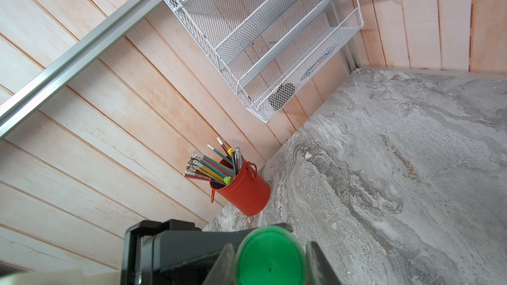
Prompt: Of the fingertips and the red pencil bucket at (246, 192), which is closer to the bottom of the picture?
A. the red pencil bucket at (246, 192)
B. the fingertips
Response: B.

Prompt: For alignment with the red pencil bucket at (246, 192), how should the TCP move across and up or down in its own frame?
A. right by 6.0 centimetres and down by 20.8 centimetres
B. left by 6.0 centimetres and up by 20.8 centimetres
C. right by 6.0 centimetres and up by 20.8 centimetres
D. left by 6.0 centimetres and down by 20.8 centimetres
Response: D.

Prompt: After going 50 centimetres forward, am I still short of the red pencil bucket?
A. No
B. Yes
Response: A.

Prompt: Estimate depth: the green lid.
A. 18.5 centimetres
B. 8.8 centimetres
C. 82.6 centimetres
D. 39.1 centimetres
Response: B.

